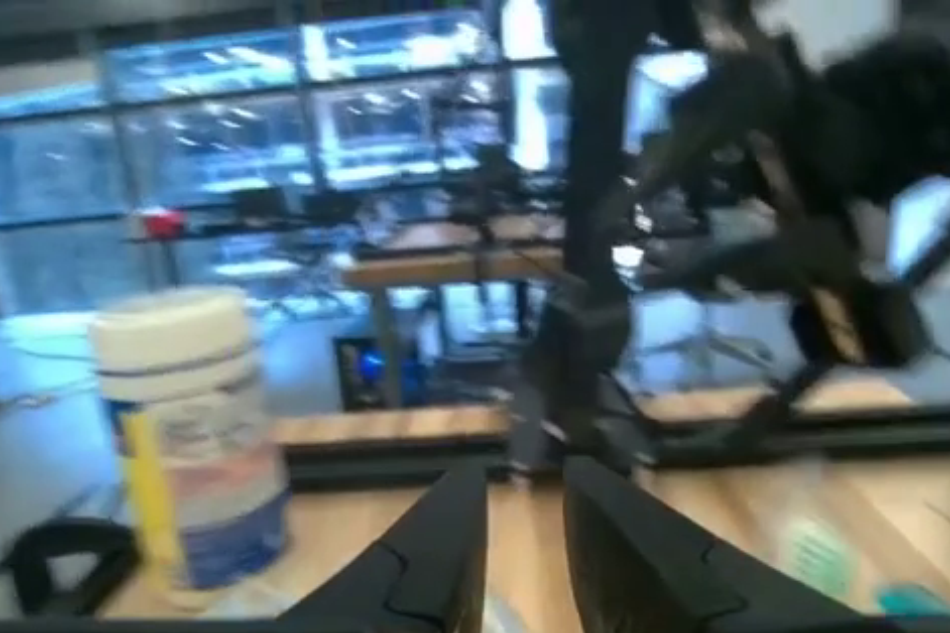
**Question:** Estimate how much forward motion is left before the fingertips draw level with the white canister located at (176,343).
Options: 15 cm | 111 cm | 29 cm | 57 cm
**Answer:** 29 cm

**Question:** Please say whether the white canister lies to the right of the robot's hand.
Options: No | Yes
**Answer:** No

